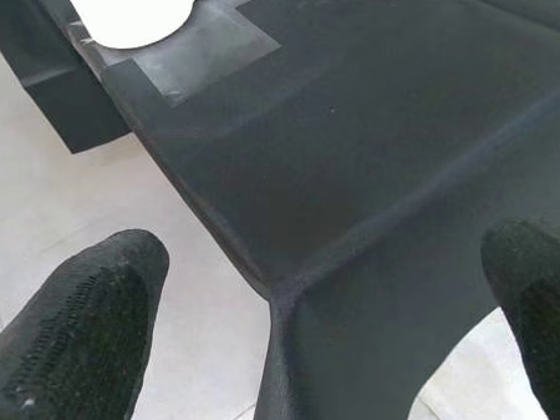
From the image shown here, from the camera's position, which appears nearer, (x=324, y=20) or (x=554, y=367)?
(x=554, y=367)

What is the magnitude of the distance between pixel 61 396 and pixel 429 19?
26.4 cm

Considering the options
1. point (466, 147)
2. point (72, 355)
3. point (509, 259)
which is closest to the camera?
point (72, 355)

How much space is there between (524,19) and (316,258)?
178 mm

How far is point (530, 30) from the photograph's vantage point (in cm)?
24.9

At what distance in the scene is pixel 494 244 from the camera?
99 mm

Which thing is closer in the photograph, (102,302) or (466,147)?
(102,302)

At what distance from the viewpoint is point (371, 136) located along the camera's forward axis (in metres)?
0.220

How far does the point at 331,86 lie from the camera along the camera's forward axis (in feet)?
0.810

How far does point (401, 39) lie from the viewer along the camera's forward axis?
0.262m

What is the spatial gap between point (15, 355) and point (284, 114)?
0.191 m

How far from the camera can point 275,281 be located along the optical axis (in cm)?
18.2

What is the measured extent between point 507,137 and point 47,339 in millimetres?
196

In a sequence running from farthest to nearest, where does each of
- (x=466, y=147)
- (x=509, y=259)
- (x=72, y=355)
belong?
(x=466, y=147)
(x=509, y=259)
(x=72, y=355)

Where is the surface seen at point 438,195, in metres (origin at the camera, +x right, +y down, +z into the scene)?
(0.063, -0.006, 0.199)

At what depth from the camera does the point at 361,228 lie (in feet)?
0.631

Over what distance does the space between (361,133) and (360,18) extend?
0.095m

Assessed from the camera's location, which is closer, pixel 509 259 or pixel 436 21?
pixel 509 259

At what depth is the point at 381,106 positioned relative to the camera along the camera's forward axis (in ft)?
0.758

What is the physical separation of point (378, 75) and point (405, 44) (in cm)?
2.9

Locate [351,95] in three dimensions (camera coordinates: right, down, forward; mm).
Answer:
(34, -55, 240)

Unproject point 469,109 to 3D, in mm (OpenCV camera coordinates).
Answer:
(84, -44, 220)

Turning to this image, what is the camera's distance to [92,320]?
0.236 ft
